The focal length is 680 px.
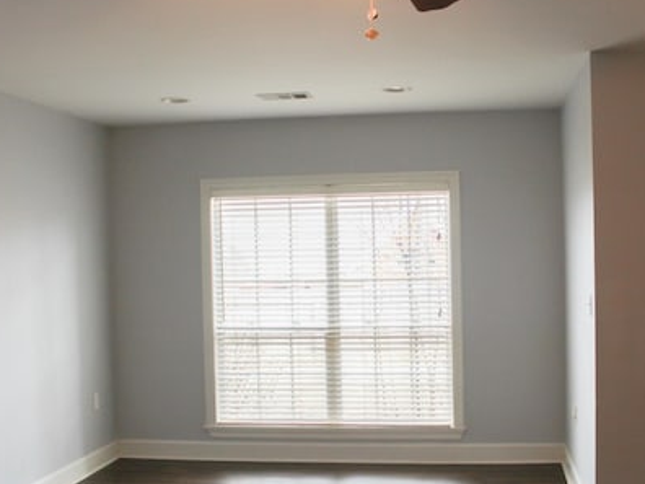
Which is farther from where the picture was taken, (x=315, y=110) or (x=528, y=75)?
(x=315, y=110)

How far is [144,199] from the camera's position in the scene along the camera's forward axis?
5.16 m

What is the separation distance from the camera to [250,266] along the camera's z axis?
499cm

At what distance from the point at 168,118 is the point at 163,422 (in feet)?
7.22

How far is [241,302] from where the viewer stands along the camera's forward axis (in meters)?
5.00

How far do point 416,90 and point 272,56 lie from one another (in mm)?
1055

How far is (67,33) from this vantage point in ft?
10.0

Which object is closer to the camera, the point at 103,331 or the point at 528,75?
the point at 528,75

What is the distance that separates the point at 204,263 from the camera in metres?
5.03

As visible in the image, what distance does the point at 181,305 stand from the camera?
5079mm

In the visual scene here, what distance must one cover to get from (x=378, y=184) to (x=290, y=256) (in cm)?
82

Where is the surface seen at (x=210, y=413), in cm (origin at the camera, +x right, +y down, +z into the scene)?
(-81, 125, 499)

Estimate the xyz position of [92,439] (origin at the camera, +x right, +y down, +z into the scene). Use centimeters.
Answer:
(-160, 138, 487)

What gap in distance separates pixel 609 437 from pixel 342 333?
210cm

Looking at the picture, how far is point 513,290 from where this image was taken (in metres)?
4.59

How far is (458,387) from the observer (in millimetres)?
4607

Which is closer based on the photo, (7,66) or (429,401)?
(7,66)

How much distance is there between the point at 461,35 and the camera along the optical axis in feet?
9.88

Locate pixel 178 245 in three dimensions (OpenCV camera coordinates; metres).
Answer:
(-1.04, 0.03, 5.09)

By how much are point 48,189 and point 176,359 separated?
1.47 m

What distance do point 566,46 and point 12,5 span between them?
7.72 ft
